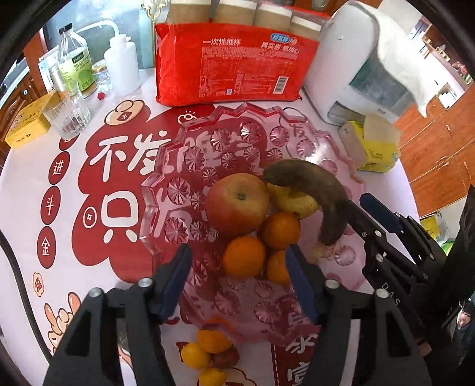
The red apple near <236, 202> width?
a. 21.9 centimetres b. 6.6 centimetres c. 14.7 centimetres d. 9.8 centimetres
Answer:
b
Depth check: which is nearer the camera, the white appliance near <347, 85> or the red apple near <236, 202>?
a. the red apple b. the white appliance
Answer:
a
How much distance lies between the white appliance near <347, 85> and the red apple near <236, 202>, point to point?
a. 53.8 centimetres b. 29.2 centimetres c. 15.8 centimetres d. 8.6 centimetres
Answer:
b
